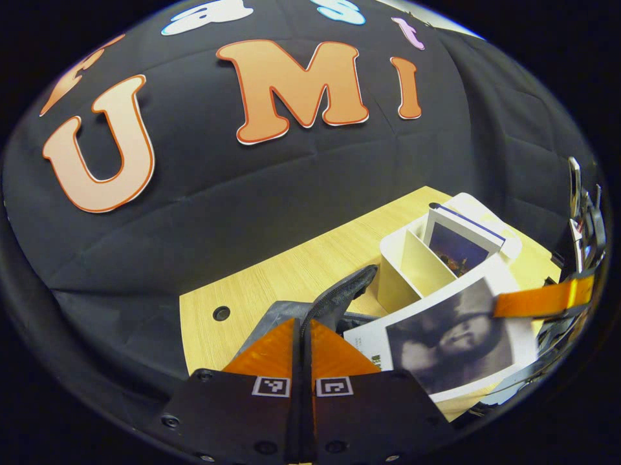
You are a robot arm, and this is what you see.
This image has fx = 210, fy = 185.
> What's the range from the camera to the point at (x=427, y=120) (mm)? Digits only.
618
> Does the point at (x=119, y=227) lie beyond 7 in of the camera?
Yes.
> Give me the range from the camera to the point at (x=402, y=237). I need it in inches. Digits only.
15.9
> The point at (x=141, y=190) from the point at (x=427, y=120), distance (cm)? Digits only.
97.9
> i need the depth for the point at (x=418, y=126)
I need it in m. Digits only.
0.620
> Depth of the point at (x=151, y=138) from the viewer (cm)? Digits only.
28.1
